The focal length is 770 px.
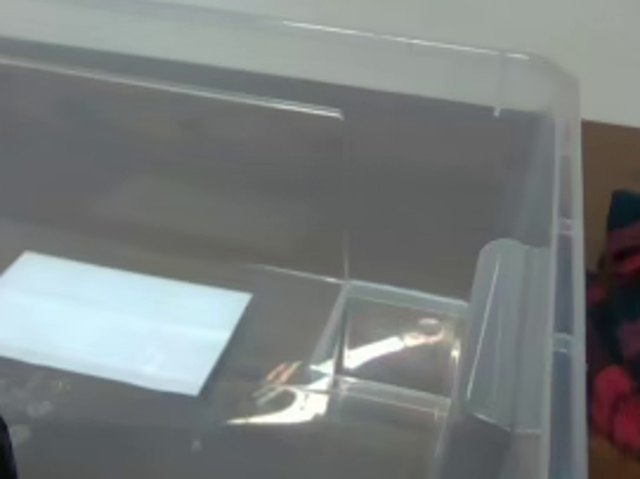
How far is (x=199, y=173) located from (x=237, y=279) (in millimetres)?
56

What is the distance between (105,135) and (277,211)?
94 mm

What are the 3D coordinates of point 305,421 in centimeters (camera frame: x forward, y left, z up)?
(31.7, 0.5, -7.4)

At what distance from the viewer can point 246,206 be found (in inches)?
15.17

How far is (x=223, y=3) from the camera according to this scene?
60.5cm

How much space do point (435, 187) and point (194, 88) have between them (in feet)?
0.396

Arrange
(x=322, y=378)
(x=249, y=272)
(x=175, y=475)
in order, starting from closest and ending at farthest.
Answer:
(x=175, y=475), (x=322, y=378), (x=249, y=272)

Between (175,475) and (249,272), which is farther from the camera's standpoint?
(249,272)

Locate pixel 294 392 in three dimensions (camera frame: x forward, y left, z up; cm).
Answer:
(33.0, 1.0, -6.4)

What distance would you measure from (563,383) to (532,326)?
42 mm

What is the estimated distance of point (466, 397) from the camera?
20.1 centimetres

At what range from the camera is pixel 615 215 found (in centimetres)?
40.4

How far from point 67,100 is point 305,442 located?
0.204 metres

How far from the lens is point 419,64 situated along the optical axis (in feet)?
1.066

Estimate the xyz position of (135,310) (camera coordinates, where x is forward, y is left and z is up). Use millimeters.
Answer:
(370, 85, -33)

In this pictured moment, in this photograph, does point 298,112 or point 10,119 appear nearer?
point 298,112

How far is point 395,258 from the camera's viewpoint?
0.377m

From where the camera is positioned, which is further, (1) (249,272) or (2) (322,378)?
(1) (249,272)

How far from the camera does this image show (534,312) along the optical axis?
0.216 meters

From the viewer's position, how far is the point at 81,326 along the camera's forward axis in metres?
0.359

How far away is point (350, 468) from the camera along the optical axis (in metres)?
0.298

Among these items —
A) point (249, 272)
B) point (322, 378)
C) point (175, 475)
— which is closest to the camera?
point (175, 475)

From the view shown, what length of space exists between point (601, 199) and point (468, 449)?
334mm
